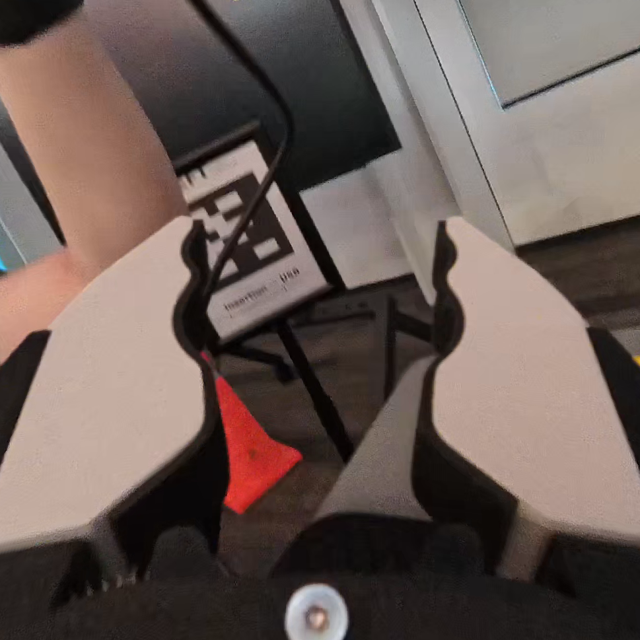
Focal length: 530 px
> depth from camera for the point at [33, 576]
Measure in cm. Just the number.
6.2
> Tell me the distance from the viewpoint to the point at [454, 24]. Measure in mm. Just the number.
2350
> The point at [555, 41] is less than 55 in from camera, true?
no
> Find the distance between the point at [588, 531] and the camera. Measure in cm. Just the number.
6.5
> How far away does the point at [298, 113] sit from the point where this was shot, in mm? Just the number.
1350
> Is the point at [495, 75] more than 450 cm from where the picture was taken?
no
